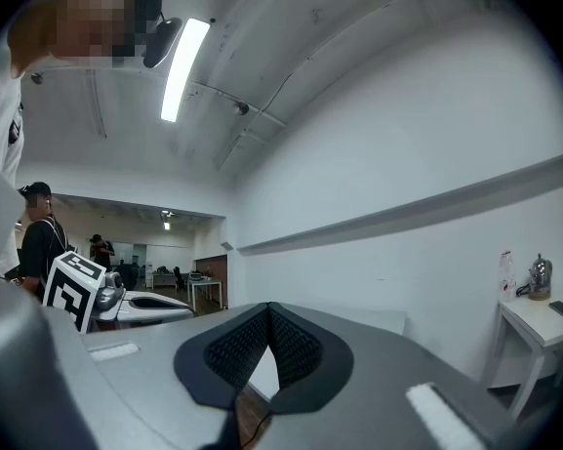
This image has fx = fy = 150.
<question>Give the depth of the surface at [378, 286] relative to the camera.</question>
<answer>about 1.01 m</answer>
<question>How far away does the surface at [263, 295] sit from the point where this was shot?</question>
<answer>about 2.13 m</answer>
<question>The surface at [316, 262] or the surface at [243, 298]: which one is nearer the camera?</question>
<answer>the surface at [316, 262]</answer>
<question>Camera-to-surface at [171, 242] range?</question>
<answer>about 4.72 m</answer>
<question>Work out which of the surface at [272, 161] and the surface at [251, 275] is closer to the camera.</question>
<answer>the surface at [272, 161]</answer>
